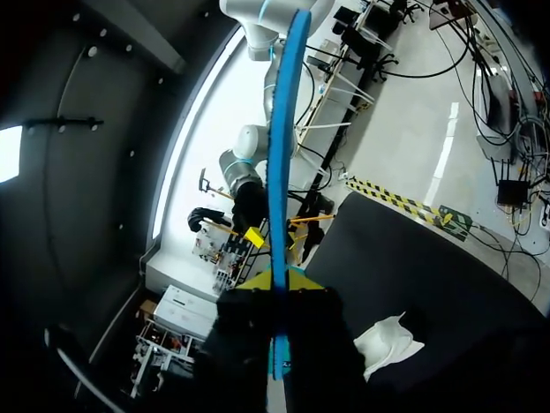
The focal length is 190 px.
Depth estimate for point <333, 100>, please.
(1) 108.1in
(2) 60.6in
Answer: (1)
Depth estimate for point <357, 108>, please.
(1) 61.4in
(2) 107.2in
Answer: (2)
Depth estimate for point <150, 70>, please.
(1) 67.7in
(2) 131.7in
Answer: (1)
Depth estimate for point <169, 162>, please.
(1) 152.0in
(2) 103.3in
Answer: (2)
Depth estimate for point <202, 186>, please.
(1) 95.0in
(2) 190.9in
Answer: (1)
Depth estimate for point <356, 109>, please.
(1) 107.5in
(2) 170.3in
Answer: (1)
